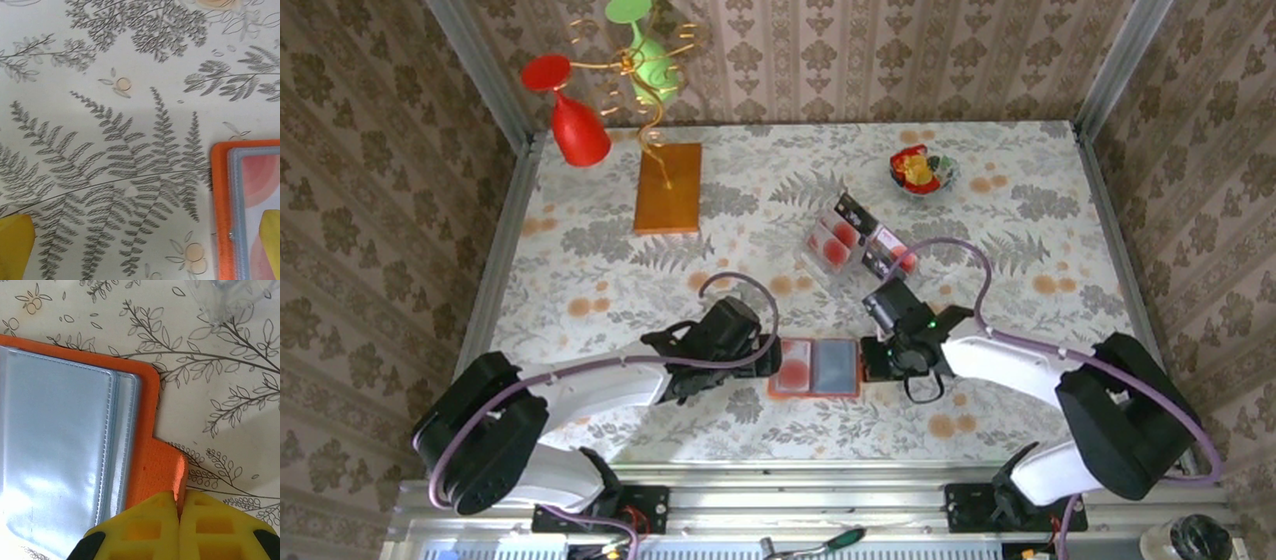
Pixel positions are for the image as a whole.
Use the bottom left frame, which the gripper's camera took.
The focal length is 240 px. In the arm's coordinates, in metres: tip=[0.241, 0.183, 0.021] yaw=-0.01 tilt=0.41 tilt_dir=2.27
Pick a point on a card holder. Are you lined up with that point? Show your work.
Card holder: at (145, 451)
Going straight down, the gripper lands at: (185, 492)
Gap right in the image ≈ -0.017 m
Gap up in the image ≈ 0.018 m
Image right, in the arm's axes = (cos(yaw), sin(yaw)) = (cos(-0.01), sin(-0.01)) = (1.000, -0.010)
Image up, in the arm's axes = (-sin(yaw), cos(yaw)) = (0.010, 1.000)
Move = gap right × image right + gap up × image up = -0.017 × (1.000, -0.010) + 0.018 × (0.010, 1.000) = (-0.017, 0.018) m
Target = tip + move = (0.241, 0.183) + (-0.017, 0.018) = (0.224, 0.201) m
Length of the move = √((-0.017)² + 0.018²) = 0.025 m
Lined up (within 0.02 m)? 0.025 ≥ 0.02, so no
